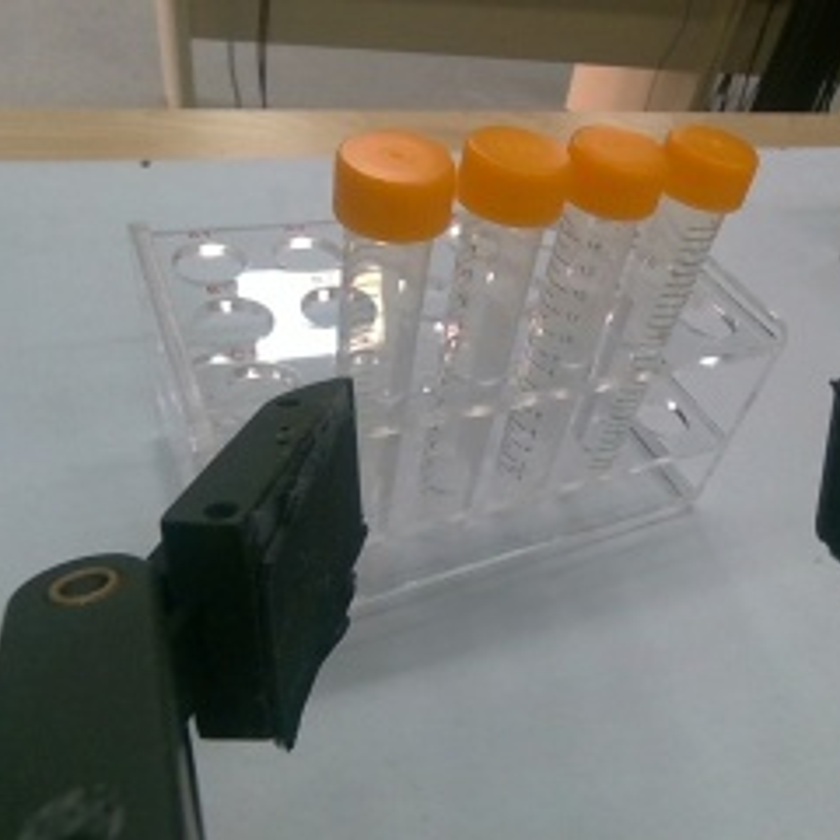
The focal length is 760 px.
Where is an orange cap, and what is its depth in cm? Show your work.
Pixel: (393, 166)
Edge pixels: (334, 185), (453, 185)
Size in the image = 453 - 334 = 119 px
Real size ≈ 2.0 cm
Depth = focal length · real size / size in the image = 760 · 2.0 / 119 = 12.8 cm
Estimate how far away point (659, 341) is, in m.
0.192
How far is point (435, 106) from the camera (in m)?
2.180
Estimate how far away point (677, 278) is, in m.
0.178
